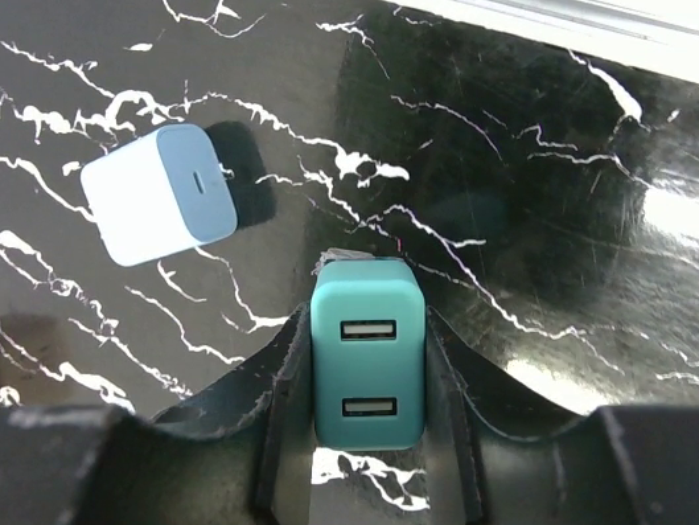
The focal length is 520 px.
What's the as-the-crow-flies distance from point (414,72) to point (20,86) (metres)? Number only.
0.183
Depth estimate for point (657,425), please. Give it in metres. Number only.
0.033
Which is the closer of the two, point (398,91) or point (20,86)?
point (398,91)
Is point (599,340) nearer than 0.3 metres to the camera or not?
yes
